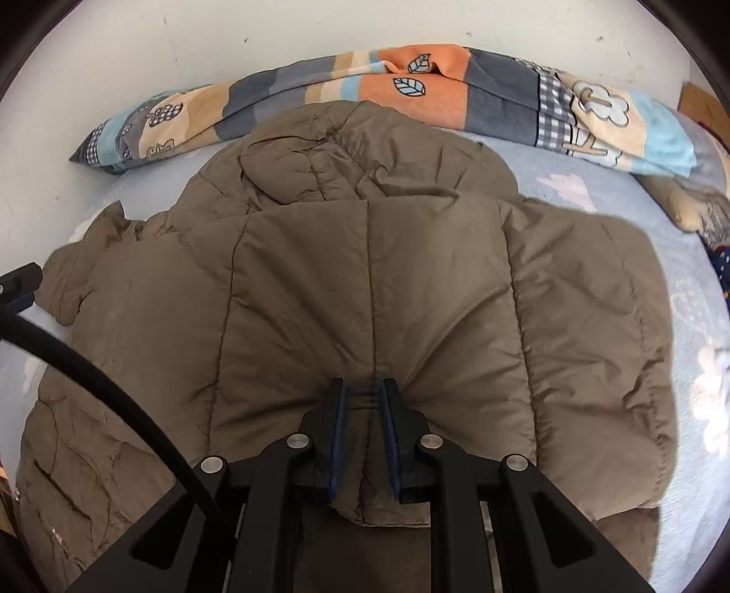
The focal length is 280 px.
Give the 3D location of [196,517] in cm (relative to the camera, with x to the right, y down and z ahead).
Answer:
(-3.9, 4.8, 4.4)

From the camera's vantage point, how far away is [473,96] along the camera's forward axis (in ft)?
1.01

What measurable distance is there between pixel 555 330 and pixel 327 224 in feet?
0.40

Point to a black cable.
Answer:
[114,388]

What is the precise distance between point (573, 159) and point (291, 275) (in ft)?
1.59

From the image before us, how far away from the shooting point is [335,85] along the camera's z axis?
0.35 m

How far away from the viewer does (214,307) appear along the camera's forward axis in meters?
0.13

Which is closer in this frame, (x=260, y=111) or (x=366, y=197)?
(x=366, y=197)

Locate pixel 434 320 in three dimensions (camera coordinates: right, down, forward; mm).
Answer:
(30, 2, 111)

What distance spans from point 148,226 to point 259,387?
0.944ft

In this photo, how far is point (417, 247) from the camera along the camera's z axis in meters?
0.12

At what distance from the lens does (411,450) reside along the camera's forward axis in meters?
0.07

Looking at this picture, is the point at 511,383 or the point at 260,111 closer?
the point at 511,383

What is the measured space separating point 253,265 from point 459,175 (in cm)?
14.4

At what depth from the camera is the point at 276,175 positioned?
0.19 m

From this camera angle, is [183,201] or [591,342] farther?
[183,201]

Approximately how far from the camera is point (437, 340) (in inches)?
4.27

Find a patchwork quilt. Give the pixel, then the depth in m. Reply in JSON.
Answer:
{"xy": [434, 91], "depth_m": 0.319}

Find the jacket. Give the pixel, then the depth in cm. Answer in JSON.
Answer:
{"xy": [365, 274], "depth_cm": 12.7}

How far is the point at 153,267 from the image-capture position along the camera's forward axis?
137 millimetres
